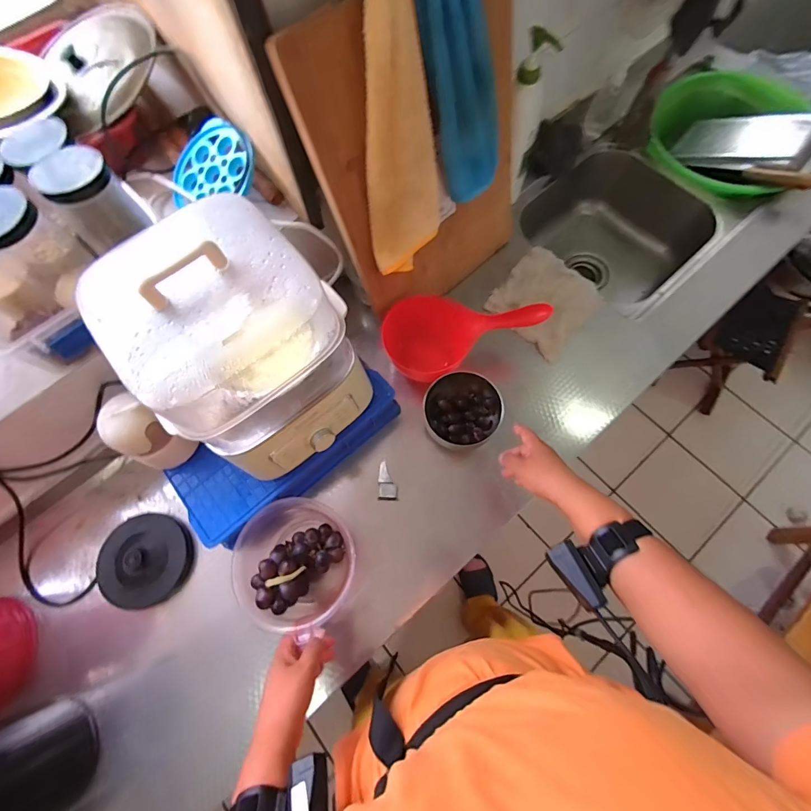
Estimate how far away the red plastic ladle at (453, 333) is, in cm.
68.9
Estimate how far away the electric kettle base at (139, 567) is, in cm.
62.1
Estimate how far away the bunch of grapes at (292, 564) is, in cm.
56.2
